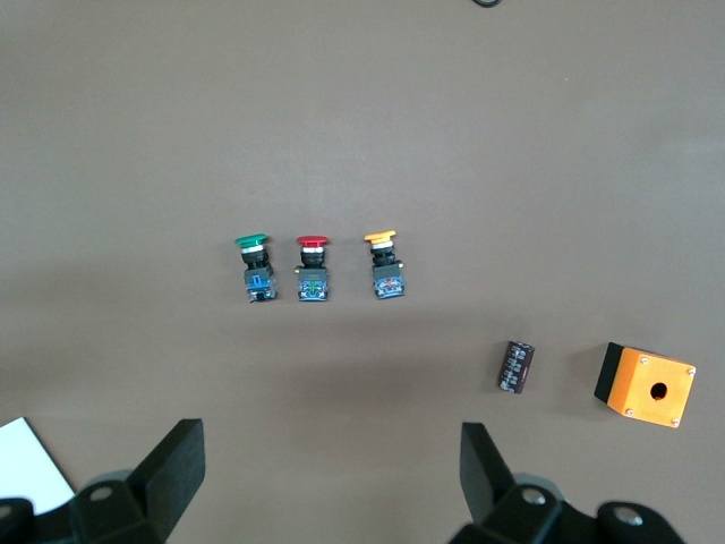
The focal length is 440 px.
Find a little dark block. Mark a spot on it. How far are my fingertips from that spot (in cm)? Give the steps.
Where the fingertips would meet: pixel (336, 433), depth ≈ 16.4 cm
Little dark block: pixel (518, 368), depth ≈ 55.1 cm
Forward = object depth − fingertip depth = 55.1 − 16.4 = 38.7 cm
Right of the fingertips ≈ 20.3 cm
Down from the fingertips ≈ 6.0 cm
Straight-line distance = √(forward² + right² + down²) = √(38.7² + 20.3² + 6.0²) = 44.1 cm
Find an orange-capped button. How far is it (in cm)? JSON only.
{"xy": [385, 265], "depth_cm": 53.7}
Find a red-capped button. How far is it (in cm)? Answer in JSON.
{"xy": [310, 270], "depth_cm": 53.1}
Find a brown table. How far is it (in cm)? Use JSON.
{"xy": [476, 125], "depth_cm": 54.5}
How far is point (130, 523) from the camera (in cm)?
9.7
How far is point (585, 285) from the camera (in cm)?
56.8
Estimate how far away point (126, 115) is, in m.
0.54
